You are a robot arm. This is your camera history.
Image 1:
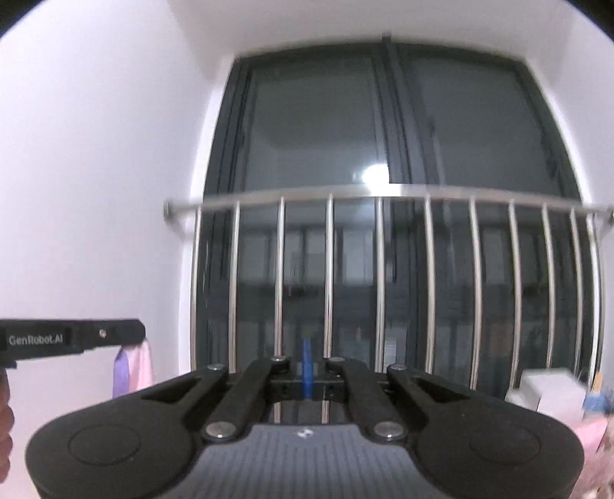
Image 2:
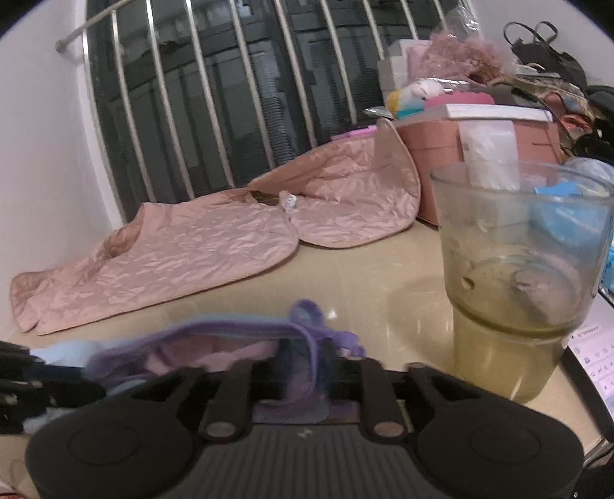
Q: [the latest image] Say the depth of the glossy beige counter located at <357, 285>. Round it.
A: 26cm, roughly.
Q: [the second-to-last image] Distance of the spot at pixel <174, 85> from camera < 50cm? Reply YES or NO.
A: NO
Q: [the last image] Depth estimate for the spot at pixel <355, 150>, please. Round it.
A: Looks like 51cm.
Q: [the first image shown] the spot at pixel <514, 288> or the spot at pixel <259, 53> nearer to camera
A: The spot at pixel <514, 288>, it seems.
